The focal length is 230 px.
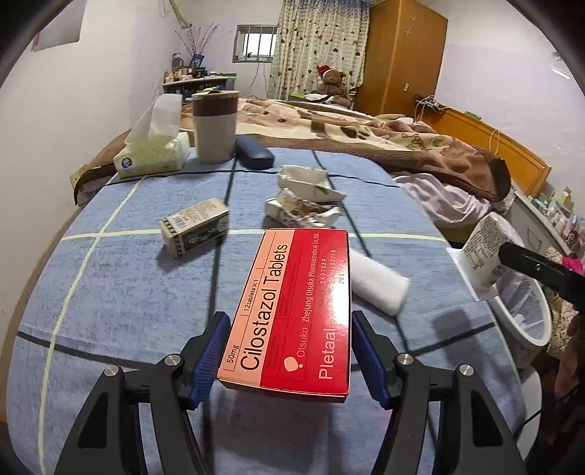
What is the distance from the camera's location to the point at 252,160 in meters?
0.36

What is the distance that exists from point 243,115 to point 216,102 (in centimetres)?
74.0

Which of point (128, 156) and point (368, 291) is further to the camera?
point (128, 156)

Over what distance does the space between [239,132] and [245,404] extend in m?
0.79

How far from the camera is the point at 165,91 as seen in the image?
160.9 cm

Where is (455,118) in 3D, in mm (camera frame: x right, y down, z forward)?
(1343, -1125, 1199)

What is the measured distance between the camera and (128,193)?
0.28 metres

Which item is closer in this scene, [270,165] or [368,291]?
[368,291]

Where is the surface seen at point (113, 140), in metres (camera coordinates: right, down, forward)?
(-0.634, -0.418, 0.539)

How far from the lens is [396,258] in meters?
0.25

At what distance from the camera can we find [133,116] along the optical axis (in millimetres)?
1250

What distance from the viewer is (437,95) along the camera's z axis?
1.40m

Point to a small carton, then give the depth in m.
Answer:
(195,230), 0.205 m

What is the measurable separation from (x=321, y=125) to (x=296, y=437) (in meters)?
1.03

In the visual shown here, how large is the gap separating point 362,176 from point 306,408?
0.40 meters

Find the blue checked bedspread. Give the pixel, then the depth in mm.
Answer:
(109, 292), 164 mm

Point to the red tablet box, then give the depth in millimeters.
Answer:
(292, 311), 112 millimeters

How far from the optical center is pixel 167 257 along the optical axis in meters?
0.21

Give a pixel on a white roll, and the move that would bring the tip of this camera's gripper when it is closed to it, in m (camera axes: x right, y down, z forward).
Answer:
(378,280), offset (0.082, -0.013, 0.066)

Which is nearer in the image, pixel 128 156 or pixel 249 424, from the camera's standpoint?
pixel 249 424

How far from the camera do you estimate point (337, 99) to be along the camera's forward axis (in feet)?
6.58
